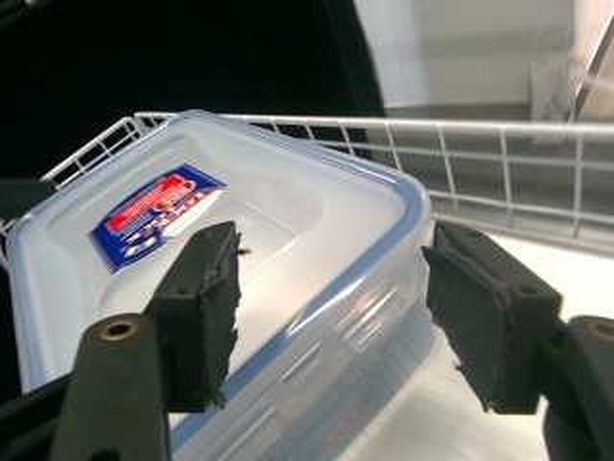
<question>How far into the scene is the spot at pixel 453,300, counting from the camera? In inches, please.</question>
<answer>Depth: 3.9 inches.</answer>
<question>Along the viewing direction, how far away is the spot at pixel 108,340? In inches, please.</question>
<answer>I'd say 2.8 inches.</answer>
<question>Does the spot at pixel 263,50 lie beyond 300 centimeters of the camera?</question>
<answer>No</answer>
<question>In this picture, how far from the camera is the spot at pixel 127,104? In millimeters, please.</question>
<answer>About 1160 millimeters.</answer>
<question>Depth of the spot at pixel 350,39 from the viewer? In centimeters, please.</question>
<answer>Roughly 131.3 centimeters.</answer>
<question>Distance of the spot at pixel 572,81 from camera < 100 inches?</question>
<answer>Yes</answer>
